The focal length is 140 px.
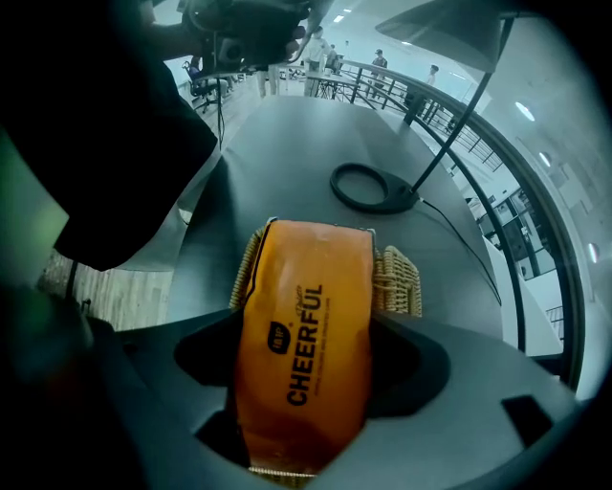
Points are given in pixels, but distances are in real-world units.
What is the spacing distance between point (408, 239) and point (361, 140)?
38.0 cm

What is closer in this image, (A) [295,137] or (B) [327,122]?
(A) [295,137]

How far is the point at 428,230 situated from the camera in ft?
0.938

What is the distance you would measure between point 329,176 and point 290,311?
0.313m

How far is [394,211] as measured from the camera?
0.956ft

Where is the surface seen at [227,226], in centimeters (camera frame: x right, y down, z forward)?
(-14.3, -2.3, 24.2)

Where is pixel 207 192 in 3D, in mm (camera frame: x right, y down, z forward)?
(-212, -100, 270)

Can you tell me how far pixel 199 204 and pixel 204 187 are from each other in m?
0.051

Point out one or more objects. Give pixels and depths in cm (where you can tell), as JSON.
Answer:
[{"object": "wicker basket", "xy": [398, 278]}, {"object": "orange packet", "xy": [304, 287], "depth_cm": 9.1}]

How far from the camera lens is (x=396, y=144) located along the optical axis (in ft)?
1.500

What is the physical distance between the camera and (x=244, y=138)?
369 mm

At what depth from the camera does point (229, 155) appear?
329 millimetres

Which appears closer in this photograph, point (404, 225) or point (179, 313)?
point (179, 313)

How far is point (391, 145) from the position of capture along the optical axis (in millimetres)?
442

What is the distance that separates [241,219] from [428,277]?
0.383 metres

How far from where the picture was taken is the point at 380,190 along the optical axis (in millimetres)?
321

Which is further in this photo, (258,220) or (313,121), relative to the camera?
(313,121)

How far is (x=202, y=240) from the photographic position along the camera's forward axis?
22.5cm
